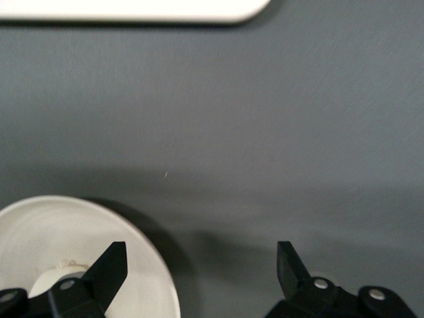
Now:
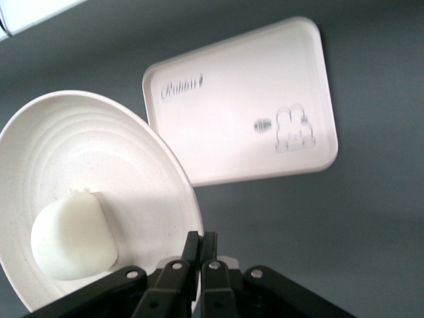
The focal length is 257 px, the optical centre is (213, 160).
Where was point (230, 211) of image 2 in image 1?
[61, 94]
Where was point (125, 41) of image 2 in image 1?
out of view
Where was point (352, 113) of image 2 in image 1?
out of view
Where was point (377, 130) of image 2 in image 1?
out of view
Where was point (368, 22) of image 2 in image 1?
out of view
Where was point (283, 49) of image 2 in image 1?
out of view
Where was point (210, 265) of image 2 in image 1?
on the gripper
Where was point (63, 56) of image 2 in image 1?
out of view
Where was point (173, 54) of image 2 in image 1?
out of view
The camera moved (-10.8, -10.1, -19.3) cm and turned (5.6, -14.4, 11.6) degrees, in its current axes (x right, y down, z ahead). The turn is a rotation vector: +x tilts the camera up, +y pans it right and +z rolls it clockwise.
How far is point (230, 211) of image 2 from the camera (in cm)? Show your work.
Match in image 1: (61, 94)
Lens distortion: small
With the camera's turn undone = (61, 94) rotated by (-5.6, 14.4, -11.6) degrees = (133, 148)
Parallax in x = 133 - 230 = -97 px
Pixels from centre = 133 - 213 = -80 px
Depth = (focal length * move right - pixels from centre * move ahead) / parallax = (257 * (-10.8) - (-80) * (-19.3)) / (-97) = (-2775.6 - 1544) / (-97) = -4319.6 / (-97) = 44.5 cm
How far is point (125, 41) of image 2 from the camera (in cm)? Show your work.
Match in image 1: out of view, so can't triangulate
Estimated depth ≈ 48.1 cm
